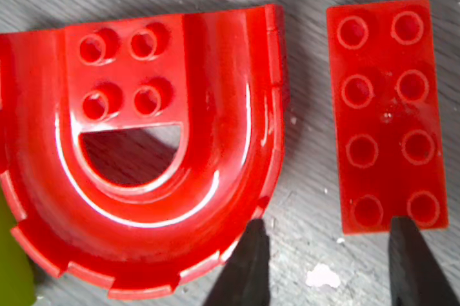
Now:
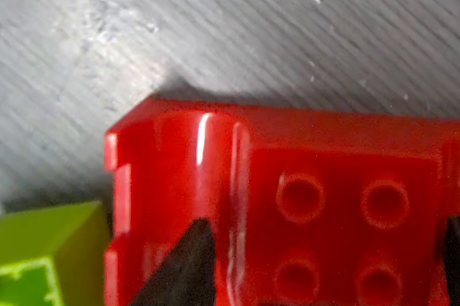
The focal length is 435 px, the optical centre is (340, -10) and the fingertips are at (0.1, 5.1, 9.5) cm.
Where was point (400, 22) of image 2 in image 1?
out of view
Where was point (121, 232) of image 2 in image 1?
out of view
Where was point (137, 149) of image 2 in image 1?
out of view
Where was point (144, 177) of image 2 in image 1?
[7, 68]
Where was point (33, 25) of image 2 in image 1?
out of view
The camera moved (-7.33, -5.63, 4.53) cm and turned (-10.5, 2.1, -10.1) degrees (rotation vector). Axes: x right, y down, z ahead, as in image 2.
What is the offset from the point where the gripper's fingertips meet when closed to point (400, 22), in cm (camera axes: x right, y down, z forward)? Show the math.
In image 1: out of view, so can't triangulate
Depth ≈ 9.8 cm
Right of the camera = (x - centre x) · depth / focal length = (400 - 340) · 9.8 / 435 = 1.4 cm
Down from the camera = (y - centre y) · depth / focal length = (22 - (-10)) · 9.8 / 435 = 0.7 cm
From the fingertips = (right, down, depth) - fingertips = (1.4, 0.7, 9.8) - (0.1, 5.1, 9.5) = (1.3, -4.4, 0.3) cm
Between the fingers? no
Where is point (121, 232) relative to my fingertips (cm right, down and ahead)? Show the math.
In image 1: out of view, so can't triangulate
Depth ≈ 8.8 cm
Right of the camera ≈ -4.5 cm
Down from the camera ≈ 4.6 cm
From the fingertips = (right, down, depth) - fingertips = (-4.5, 4.6, 8.8) - (0.1, 5.1, 9.5) = (-4.6, -0.5, -0.7) cm
Between the fingers? maybe
